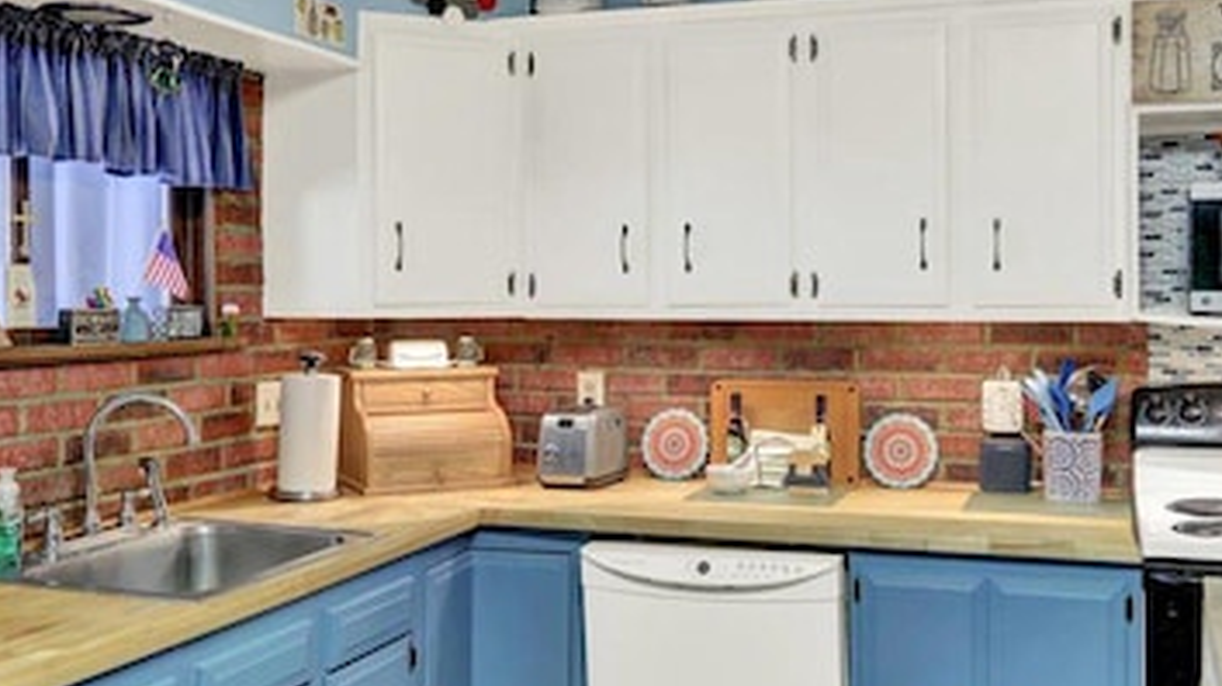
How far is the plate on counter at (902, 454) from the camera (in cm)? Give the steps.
Edge pixels: (901, 410), (901, 489)
Physical size ≈ 21.0 cm
Size in pixels = 489 - 410 = 79 px
Focal length ≈ 1270 px
Depth = focal length × physical size / size in pixels = 1270 × 21.0 / 79 = 337.6 cm
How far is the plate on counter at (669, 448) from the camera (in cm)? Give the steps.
Edge pixels: (675, 406), (675, 481)
Physical size ≈ 21.0 cm
Size in pixels = 481 - 406 = 75 px
Depth = focal length × physical size / size in pixels = 1270 × 21.0 / 75 = 355.6 cm
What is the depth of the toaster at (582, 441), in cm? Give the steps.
Edge pixels: (536, 445), (628, 445)
Physical size ≈ 23.9 cm
Size in pixels = 628 - 536 = 92 px
Depth = focal length × physical size / size in pixels = 1270 × 23.9 / 92 = 329.9 cm
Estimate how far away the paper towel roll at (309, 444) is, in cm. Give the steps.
Edge pixels: (311, 370), (306, 502)
Physical size ≈ 32.7 cm
Size in pixels = √((311 - 306)² + (502 - 370)²) = 132 px
Depth = focal length × physical size / size in pixels = 1270 × 32.7 / 132 = 314.6 cm
